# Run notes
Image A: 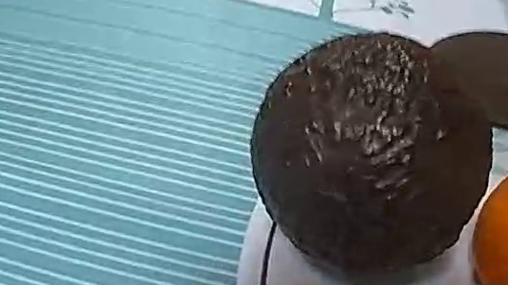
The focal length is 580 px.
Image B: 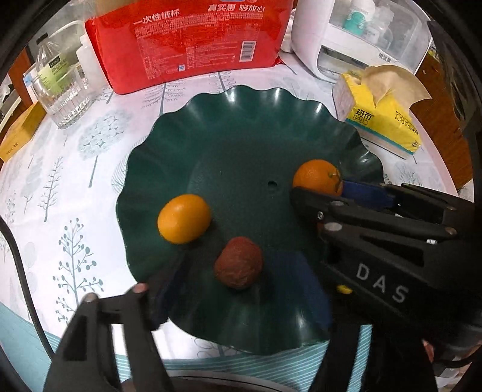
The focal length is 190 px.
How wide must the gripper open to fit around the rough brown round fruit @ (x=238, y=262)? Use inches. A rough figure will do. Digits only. 1
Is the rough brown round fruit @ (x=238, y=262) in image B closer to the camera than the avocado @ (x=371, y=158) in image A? Yes.
